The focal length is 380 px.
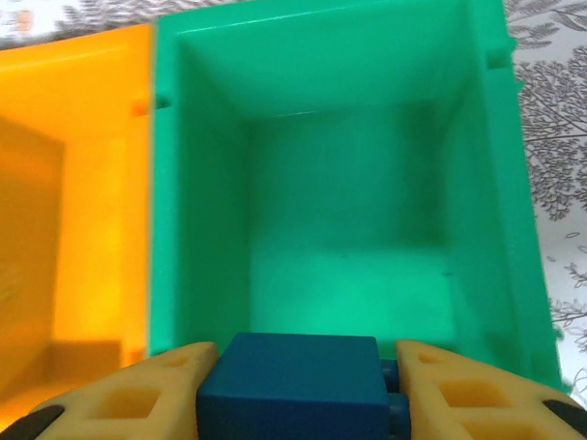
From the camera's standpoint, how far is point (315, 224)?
0.634ft

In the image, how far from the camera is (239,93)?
0.577 feet

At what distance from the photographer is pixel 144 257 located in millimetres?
129

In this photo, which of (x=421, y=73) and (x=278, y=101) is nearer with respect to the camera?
(x=421, y=73)

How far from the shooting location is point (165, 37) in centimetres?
13.8

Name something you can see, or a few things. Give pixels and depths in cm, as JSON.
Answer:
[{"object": "green bin", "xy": [202, 197], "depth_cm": 14.6}, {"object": "blue lego", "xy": [292, 389], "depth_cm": 7.2}]

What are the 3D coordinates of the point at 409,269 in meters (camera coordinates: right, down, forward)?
(0.056, 0.024, 0.181)

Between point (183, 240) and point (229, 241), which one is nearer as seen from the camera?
point (183, 240)

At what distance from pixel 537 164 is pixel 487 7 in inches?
3.66

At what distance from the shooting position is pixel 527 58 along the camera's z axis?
0.185 metres

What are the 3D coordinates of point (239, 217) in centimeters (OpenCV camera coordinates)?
(-2.6, -0.1, 18.5)

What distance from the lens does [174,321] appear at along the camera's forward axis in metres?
0.122

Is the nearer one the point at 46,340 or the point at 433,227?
the point at 433,227

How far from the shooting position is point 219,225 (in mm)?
160

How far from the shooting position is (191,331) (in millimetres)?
131

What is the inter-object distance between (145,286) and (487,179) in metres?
0.115

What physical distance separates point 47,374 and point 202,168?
0.161 m

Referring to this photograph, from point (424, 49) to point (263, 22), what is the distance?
0.207 ft
